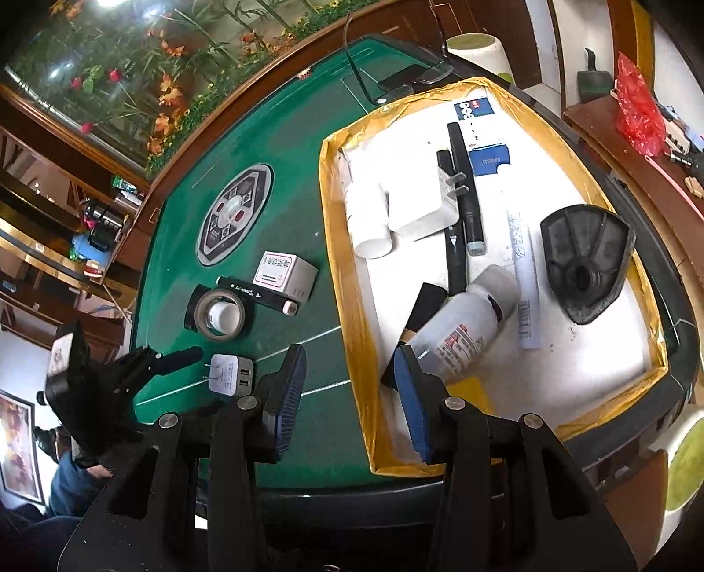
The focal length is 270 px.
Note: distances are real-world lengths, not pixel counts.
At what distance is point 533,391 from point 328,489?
0.557 feet

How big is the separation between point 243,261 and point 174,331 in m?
0.194

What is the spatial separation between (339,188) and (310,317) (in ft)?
0.392

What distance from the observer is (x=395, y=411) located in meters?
0.169

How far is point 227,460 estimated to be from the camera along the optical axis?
2.05 inches

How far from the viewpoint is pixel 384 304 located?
0.207m

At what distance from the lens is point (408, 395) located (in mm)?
88

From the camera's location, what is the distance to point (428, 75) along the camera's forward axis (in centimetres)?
26.8

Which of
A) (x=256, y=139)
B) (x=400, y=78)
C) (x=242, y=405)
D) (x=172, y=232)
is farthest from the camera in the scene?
(x=172, y=232)

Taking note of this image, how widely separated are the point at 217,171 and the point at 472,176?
558 mm

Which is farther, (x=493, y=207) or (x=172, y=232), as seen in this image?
(x=172, y=232)

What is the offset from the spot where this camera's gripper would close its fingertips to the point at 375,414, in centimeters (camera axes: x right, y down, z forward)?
(1.5, 3.7, 1.7)

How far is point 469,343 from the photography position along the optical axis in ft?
0.445

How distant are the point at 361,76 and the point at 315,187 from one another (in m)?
0.277

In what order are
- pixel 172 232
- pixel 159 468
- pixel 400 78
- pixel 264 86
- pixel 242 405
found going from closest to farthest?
pixel 159 468 → pixel 242 405 → pixel 400 78 → pixel 172 232 → pixel 264 86

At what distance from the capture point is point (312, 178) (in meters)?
0.322

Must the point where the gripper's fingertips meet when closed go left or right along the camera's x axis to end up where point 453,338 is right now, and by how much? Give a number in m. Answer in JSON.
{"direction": "right", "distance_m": 0.055}

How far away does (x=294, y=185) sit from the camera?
0.336m

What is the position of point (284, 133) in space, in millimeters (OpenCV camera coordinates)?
(-116, -277, 423)

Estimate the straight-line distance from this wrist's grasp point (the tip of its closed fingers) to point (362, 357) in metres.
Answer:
0.036

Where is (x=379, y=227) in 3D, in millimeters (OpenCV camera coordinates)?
(24, -46, 202)

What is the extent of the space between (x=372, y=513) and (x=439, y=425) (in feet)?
0.489

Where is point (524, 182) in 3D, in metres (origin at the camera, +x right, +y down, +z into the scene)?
(0.140, -0.084, 0.172)

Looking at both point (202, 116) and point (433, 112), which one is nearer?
point (433, 112)

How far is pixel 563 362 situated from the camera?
12.5 cm

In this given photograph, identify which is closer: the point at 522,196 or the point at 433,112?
the point at 522,196

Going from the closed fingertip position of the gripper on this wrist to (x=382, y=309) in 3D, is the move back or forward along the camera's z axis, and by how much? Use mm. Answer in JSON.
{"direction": "forward", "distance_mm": 76}
